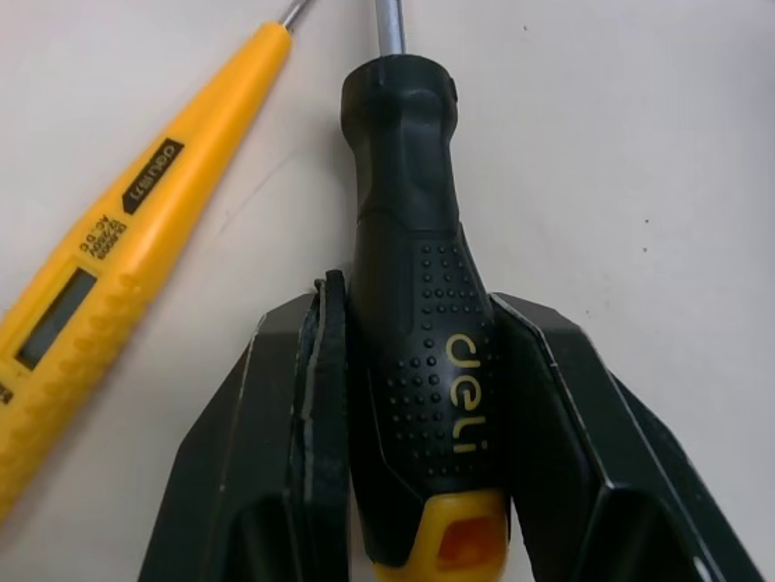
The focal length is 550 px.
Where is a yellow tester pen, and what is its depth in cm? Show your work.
Location: (96, 261)
Edge pixels: (54, 250), (144, 313)
Apparent size = sqrt((144 - 54)^2 + (313 - 250)^2) = 110 px
True size ≈ 1.9 cm
Distance = focal length * true size / apparent size = 550 * 1.9 / 110 = 9.5 cm
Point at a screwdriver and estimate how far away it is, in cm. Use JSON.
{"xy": [415, 315], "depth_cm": 8.0}
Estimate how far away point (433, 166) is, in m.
0.10
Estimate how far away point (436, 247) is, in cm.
8.7
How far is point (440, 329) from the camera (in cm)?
7.9
